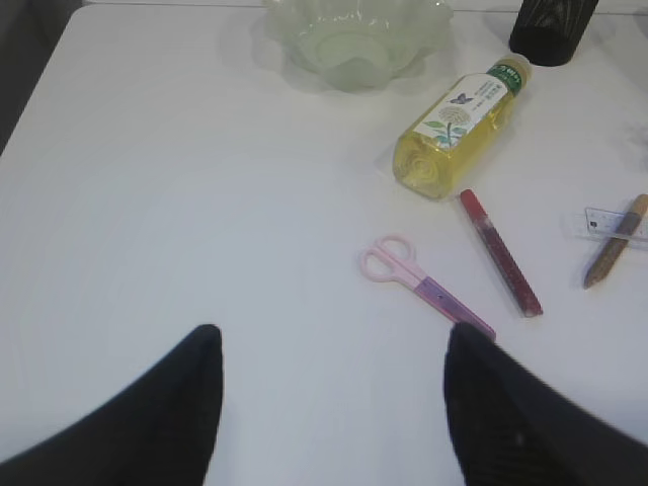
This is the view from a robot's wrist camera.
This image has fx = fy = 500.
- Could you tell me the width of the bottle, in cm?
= 6
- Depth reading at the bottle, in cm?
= 43
